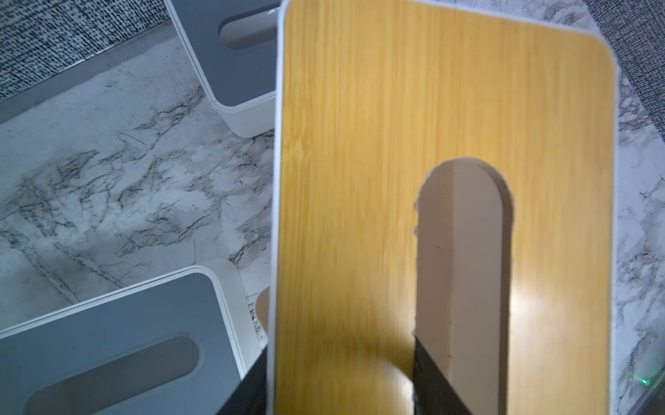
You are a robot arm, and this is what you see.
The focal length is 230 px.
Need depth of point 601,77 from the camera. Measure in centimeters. 8.2
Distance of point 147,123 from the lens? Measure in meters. 0.241
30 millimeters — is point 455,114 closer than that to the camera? no
